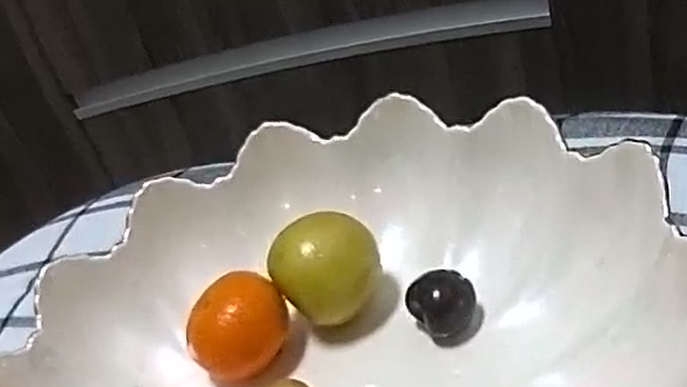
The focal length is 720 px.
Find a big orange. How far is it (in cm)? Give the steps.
Pixel: (236, 319)
Edges: (203, 291), (272, 360)
Apparent size = sqrt((272 - 203)^2 + (360 - 291)^2) = 98 px
Real size: about 4.0 cm
Distance = focal length * real size / apparent size = 720 * 4.0 / 98 = 29.4 cm
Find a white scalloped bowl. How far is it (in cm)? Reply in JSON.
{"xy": [586, 367], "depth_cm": 25.2}
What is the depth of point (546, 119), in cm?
28.1
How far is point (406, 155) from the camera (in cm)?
31.6
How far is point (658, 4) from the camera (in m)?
0.658
